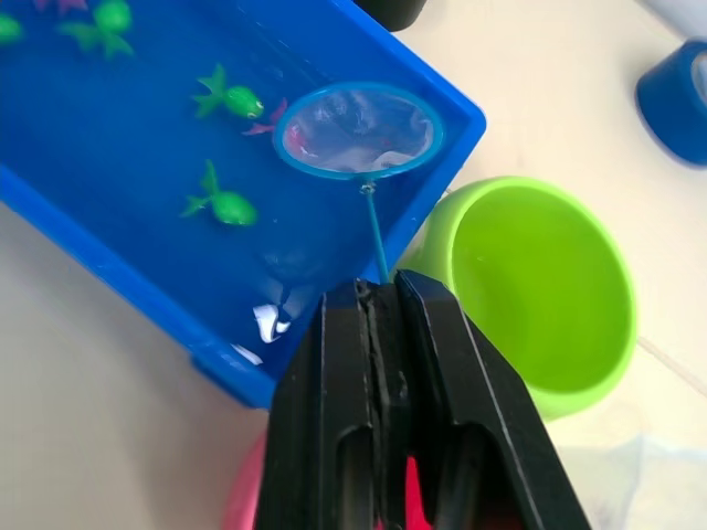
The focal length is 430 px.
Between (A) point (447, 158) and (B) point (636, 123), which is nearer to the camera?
(A) point (447, 158)

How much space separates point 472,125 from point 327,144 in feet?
0.29

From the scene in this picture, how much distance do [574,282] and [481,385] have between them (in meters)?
0.22

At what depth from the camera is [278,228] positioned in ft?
0.84

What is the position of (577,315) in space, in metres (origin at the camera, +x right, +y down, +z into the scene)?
(0.126, 0.031, 0.244)

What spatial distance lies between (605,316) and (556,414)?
0.07 metres

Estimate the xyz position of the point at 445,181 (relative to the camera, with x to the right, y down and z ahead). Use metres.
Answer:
(0.048, -0.042, 0.227)

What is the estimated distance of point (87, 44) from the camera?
0.25 m

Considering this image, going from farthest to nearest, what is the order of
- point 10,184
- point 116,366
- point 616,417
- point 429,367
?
point 616,417 > point 116,366 > point 10,184 > point 429,367

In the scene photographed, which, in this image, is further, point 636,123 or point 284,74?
point 636,123

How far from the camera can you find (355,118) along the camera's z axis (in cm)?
22.7

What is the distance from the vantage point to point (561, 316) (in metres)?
0.25

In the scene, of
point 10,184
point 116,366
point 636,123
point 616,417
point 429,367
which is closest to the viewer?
point 429,367

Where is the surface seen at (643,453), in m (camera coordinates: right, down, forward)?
(0.210, 0.140, 0.311)

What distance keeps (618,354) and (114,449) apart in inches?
9.92

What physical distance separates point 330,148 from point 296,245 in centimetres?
6.5

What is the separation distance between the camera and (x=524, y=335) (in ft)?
0.87

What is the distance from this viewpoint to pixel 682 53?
1.386 feet

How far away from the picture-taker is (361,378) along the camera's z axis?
6.1cm

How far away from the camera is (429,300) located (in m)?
0.07

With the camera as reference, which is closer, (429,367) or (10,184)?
(429,367)

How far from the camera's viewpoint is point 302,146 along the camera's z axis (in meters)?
0.21

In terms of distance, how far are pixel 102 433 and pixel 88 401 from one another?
0.02 m
